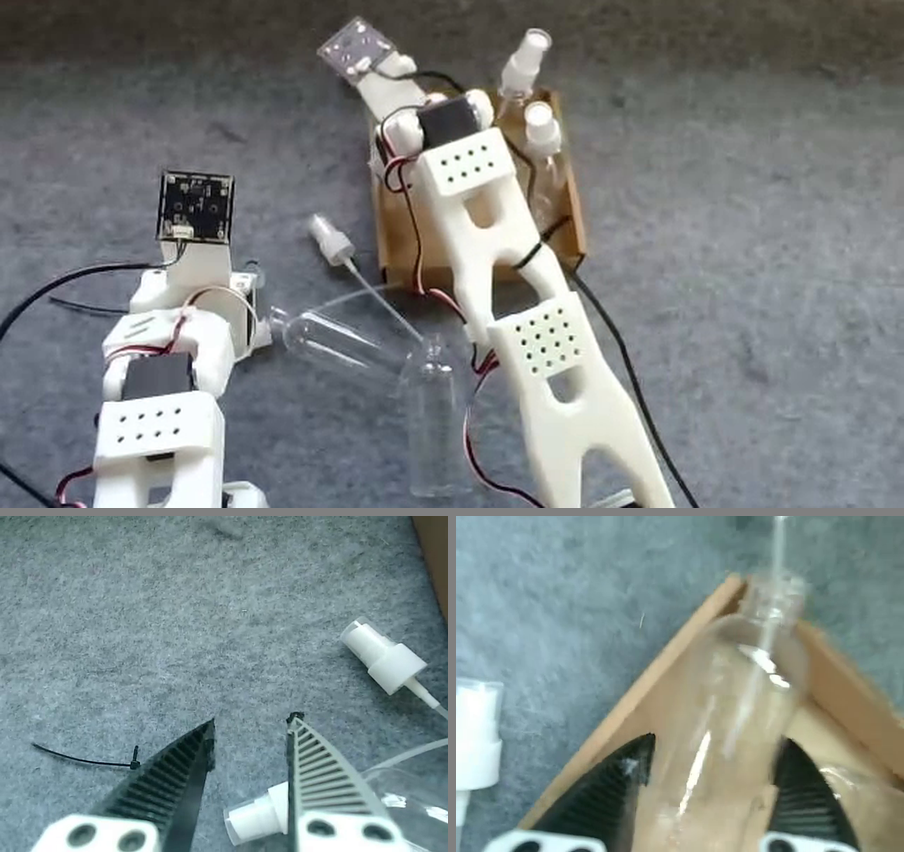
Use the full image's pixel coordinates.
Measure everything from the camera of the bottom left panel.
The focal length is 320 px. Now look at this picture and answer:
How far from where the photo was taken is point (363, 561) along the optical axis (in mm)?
198

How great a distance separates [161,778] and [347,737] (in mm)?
111

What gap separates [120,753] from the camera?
0.192m

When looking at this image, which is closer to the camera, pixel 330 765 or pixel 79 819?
pixel 79 819

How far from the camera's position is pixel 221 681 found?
193 millimetres

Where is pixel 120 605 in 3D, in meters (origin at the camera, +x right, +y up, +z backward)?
(-0.074, 0.056, -0.226)

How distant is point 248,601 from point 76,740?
0.141m

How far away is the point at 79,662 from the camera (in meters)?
0.219

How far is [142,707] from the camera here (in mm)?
199

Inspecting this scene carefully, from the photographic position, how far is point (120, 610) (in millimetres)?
225

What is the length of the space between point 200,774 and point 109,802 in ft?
0.122

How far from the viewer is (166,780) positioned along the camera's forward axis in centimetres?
9.8

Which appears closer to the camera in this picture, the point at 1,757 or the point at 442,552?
the point at 442,552

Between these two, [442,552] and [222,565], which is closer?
[442,552]

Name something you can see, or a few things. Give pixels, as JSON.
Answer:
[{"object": "black zip tie", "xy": [85, 759]}]

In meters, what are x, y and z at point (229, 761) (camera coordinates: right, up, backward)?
(0.003, -0.044, -0.178)

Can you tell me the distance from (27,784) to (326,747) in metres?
0.187

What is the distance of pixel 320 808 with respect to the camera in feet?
0.267
